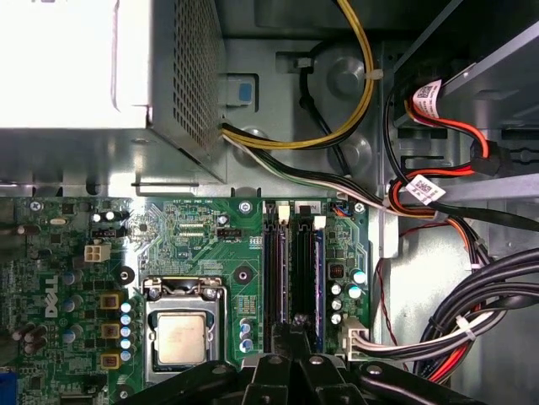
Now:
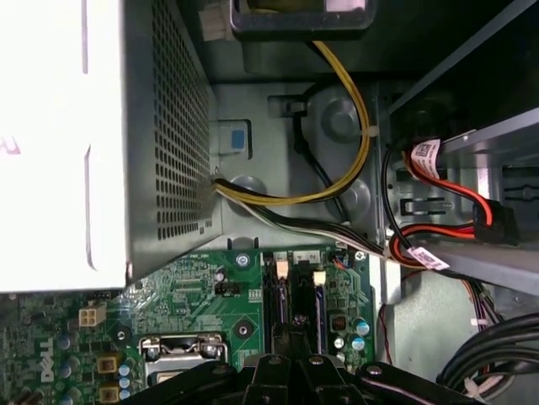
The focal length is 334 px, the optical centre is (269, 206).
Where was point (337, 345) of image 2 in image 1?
[334, 291]
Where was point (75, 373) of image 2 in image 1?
[78, 310]
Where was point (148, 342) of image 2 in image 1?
[150, 282]
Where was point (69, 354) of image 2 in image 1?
[73, 292]
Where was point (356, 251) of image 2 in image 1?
[356, 201]
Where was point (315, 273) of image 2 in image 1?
[316, 218]
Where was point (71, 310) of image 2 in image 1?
[76, 248]
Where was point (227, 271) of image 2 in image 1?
[230, 217]
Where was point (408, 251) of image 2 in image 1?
[407, 187]
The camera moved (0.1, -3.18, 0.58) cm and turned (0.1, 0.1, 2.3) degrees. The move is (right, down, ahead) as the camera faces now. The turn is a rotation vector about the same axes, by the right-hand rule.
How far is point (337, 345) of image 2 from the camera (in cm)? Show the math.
In image 1: (334, 291)
Lens distortion: small
Corrected for the turn = (334, 291) rotated by (-0.1, -0.1, -2.3) degrees = (337, 289)
Disparity in y = 289 - 345 = -56 px
Pixels from centre = 289 - 206 = 83 px
Depth = (focal length * move down - pixels from centre * move ahead) / disparity = (334 * (-3.18) - 83 * 0.58) / (-56) = (-1062.12 - 48.14) / (-56) = -1110.26 / (-56) = 19.8 cm
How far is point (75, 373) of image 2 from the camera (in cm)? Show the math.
In image 1: (78, 310)
Lens distortion: small
Corrected for the turn = (78, 310) rotated by (-0.1, -0.1, -2.3) degrees = (81, 318)
Disparity in y = 318 - 373 = -55 px
Pixels from centre = 318 - 206 = 112 px
Depth = (focal length * move down - pixels from centre * move ahead) / disparity = (334 * (-3.18) - 112 * 0.58) / (-55) = (-1062.12 - 64.96) / (-55) = -1127.08 / (-55) = 20.5 cm
